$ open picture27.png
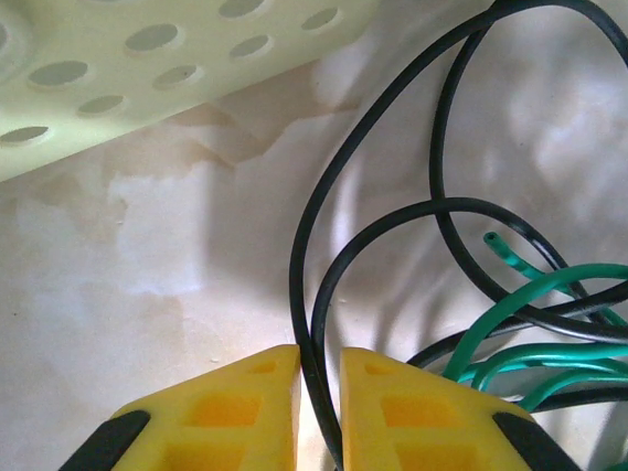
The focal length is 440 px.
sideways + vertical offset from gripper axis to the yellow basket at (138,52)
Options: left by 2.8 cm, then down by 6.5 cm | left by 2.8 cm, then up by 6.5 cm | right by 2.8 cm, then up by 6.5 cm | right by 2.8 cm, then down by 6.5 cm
left by 2.8 cm, then up by 6.5 cm
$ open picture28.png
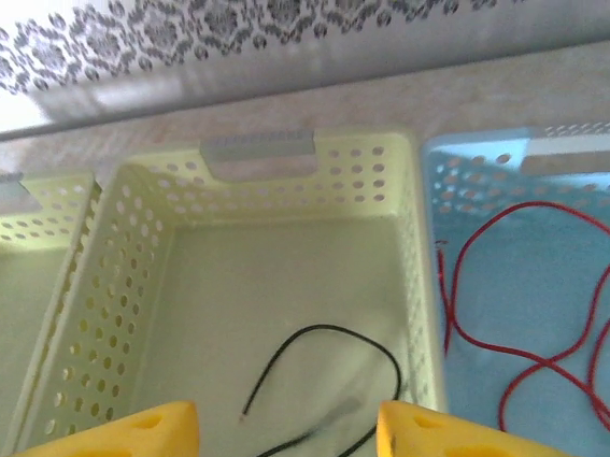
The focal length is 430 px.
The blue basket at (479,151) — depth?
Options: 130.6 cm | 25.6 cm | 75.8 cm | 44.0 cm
25.6 cm
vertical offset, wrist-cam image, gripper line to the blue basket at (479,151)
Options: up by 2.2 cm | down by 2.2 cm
up by 2.2 cm
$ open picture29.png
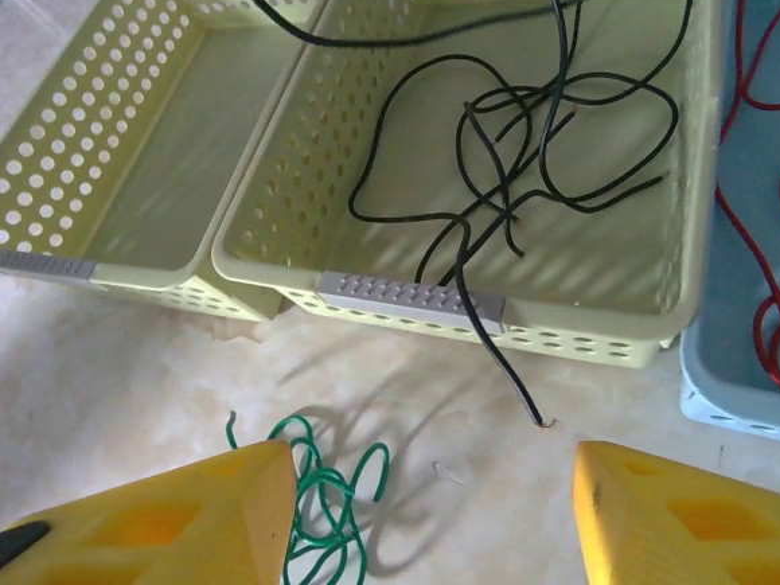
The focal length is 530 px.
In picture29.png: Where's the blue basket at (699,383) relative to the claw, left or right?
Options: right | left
right
